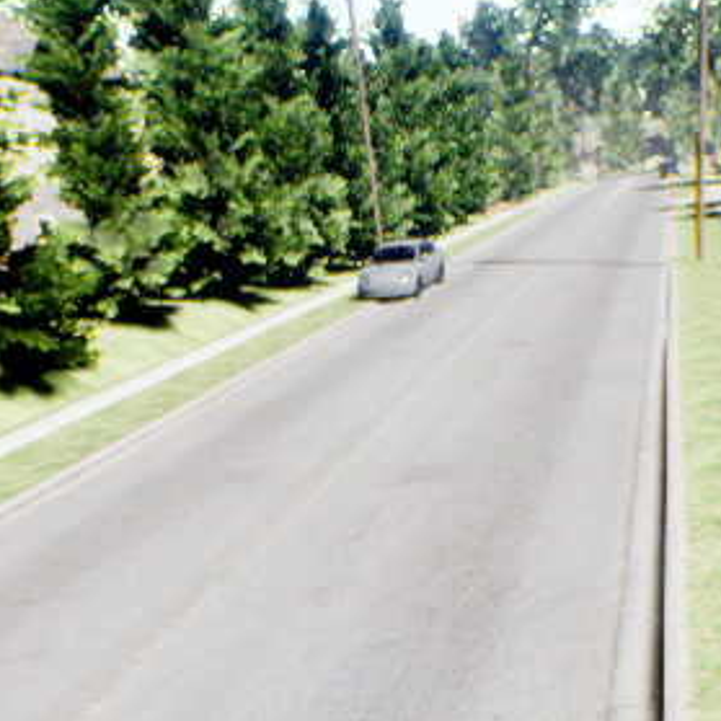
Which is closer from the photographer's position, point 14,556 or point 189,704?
point 189,704

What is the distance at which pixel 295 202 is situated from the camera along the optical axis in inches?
1249

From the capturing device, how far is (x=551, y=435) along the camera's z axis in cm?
1162

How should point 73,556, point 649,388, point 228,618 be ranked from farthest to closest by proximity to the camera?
1. point 649,388
2. point 73,556
3. point 228,618

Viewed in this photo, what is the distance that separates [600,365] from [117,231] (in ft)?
43.0

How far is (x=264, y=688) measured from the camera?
6.21m

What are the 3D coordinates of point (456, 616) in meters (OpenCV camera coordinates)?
(0.85, 2.25, 6.95)

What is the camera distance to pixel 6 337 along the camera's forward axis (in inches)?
655

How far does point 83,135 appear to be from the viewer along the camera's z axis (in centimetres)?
2235

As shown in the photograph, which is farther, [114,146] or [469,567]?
[114,146]

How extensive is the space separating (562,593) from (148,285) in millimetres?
17315

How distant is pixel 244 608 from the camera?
7.63 m

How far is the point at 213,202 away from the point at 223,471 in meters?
17.2

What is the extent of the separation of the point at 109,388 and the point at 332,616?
1315 centimetres

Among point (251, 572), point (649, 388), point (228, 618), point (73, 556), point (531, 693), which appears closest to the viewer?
point (531, 693)

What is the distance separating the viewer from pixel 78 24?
865 inches

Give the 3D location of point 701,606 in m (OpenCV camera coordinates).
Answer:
(2.76, 1.98, 6.37)

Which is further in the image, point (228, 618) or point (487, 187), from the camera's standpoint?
point (487, 187)

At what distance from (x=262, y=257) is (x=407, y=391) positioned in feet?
45.3

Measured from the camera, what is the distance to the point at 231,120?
26.9m

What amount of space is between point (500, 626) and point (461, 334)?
13.8 m

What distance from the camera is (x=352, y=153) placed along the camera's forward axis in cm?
3714

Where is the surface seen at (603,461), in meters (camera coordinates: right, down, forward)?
(3.06, 1.31, 10.31)
